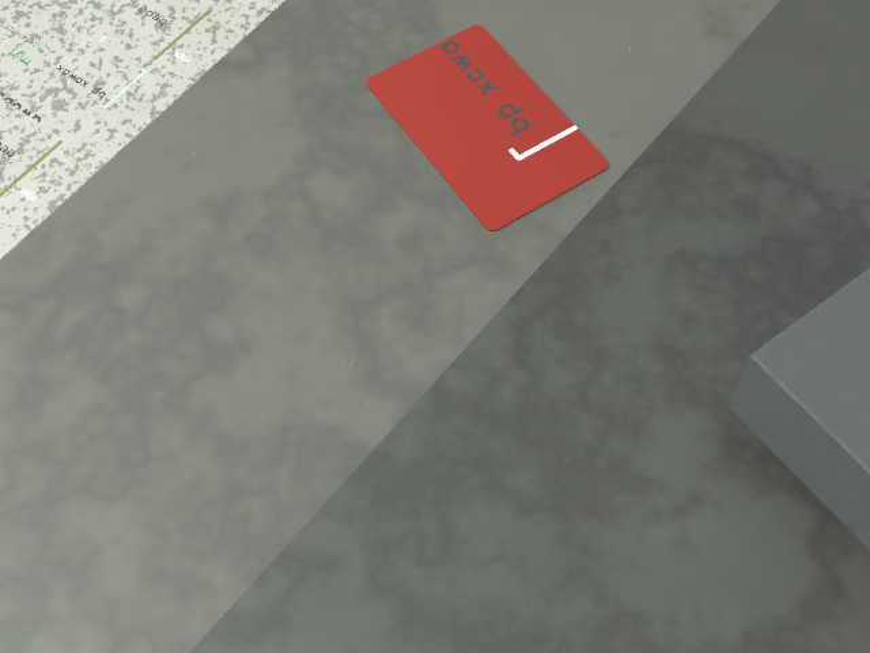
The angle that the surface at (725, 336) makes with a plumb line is 90°.
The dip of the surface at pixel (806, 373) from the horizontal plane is 0°.
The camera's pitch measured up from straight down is 31°.
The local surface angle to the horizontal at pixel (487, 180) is 0°.
